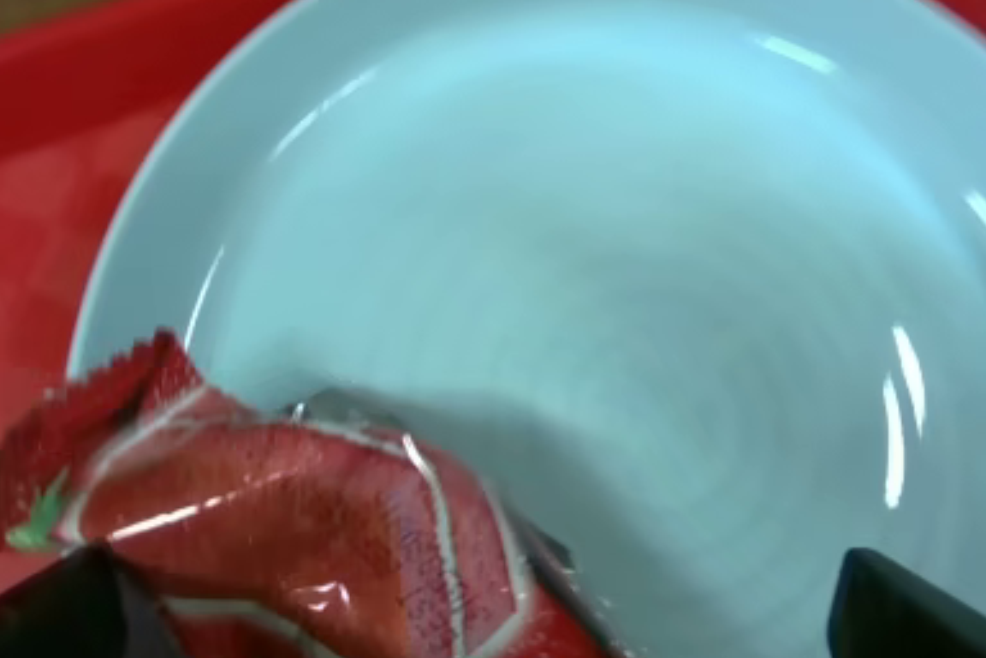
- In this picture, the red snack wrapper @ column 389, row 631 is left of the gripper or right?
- left
